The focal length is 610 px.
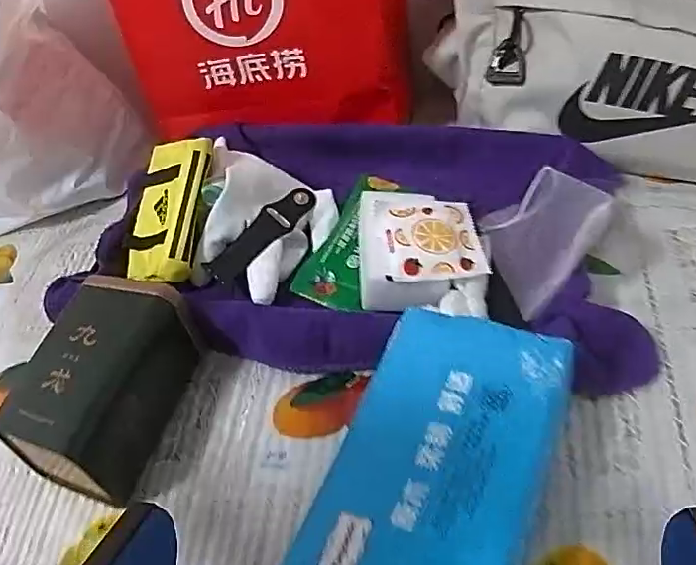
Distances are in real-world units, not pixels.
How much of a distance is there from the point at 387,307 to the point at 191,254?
5.72 inches

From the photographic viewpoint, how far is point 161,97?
0.52 metres

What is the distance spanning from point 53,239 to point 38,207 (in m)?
0.03

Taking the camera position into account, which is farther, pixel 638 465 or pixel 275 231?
pixel 275 231

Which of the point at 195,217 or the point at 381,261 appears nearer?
the point at 381,261

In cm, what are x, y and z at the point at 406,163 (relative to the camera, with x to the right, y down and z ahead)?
(4.6, -9.6, 48.4)

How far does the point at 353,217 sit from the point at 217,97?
188 mm

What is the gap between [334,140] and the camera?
498mm

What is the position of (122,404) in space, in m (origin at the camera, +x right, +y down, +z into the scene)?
(-0.122, 0.063, 0.308)

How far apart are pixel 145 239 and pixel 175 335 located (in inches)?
4.48

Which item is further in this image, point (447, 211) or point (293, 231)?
point (293, 231)

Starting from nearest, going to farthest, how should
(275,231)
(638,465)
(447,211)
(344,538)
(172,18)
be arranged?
(344,538)
(638,465)
(447,211)
(275,231)
(172,18)

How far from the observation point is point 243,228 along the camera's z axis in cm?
41.8

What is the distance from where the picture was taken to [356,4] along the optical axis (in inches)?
16.92

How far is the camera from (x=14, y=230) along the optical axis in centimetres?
55.5

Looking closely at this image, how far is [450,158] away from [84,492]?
1.161 ft

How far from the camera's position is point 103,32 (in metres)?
0.58

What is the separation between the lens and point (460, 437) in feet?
0.81

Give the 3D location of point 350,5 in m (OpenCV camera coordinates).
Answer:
(-0.003, -0.210, 0.430)

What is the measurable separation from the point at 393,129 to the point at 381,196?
0.11 meters

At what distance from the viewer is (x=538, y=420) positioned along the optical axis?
24.9 cm

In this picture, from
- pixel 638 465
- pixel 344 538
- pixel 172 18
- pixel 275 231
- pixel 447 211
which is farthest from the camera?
pixel 172 18

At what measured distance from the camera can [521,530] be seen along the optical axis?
22.4 cm
